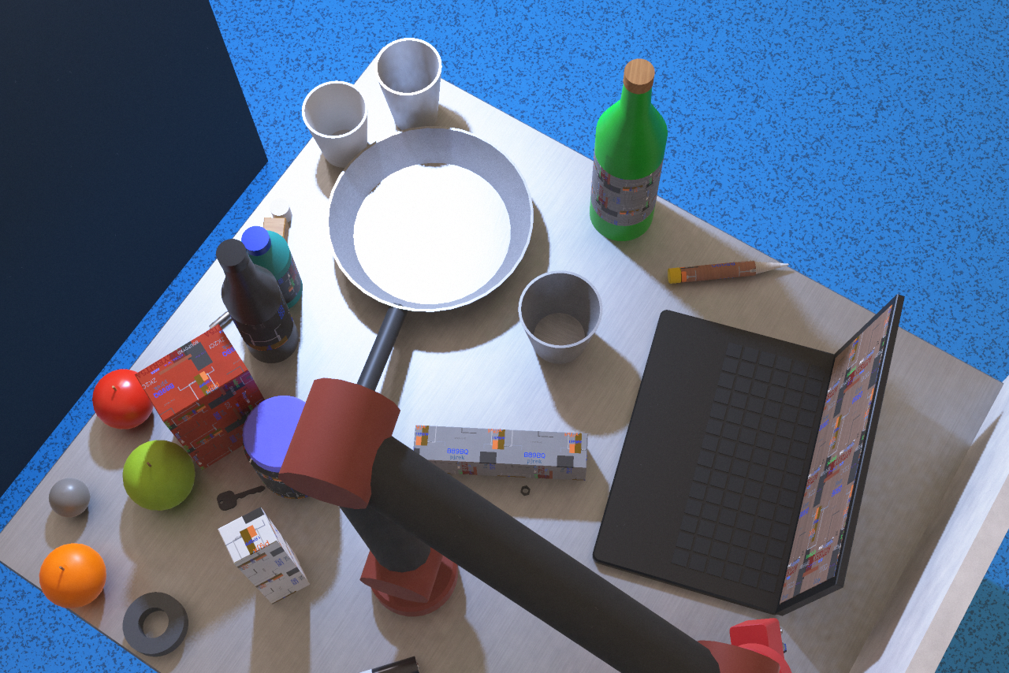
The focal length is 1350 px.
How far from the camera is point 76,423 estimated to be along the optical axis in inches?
85.56

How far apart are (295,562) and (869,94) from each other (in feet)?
4.782

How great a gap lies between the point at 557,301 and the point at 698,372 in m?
0.178

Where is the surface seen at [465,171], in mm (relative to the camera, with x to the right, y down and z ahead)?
(-47, -199, 1625)

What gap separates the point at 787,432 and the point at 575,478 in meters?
0.239

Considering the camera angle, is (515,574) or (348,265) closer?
(515,574)

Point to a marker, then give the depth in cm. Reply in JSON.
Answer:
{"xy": [720, 271], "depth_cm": 155.4}

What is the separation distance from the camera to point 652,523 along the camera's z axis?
1.450 m

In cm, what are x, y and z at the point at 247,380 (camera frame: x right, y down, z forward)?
(-26.2, 4.5, 137.3)

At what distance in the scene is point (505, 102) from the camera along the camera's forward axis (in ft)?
7.811

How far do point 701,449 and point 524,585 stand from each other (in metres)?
0.483

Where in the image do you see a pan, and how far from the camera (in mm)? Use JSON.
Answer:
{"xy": [426, 225], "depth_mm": 1599}

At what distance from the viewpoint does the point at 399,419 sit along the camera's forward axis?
1513 millimetres

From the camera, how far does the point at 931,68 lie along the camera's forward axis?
238.9 cm

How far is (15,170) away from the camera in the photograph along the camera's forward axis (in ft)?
5.666

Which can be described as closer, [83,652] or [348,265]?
[348,265]

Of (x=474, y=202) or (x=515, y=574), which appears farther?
(x=474, y=202)

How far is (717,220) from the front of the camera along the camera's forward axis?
2286 millimetres

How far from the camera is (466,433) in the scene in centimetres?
145.5
